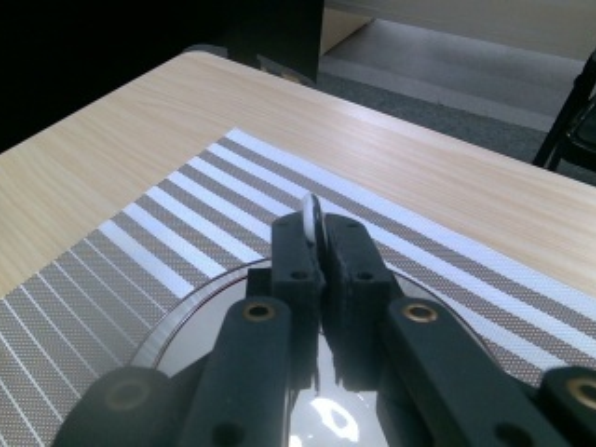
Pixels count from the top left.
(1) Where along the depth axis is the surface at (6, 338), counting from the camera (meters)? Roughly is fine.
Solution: 0.24
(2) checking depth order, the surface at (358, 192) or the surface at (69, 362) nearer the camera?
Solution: surface at (69, 362)
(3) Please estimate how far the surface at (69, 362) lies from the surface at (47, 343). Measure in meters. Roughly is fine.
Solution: 0.02
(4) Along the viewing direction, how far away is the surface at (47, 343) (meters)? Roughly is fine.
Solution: 0.24
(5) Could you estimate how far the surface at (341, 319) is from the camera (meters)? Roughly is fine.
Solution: 0.08
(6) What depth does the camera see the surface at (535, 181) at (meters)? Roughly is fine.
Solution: 0.31
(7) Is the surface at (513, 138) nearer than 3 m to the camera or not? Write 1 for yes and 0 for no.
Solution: 1
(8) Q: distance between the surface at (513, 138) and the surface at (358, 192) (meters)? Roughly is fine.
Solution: 1.28
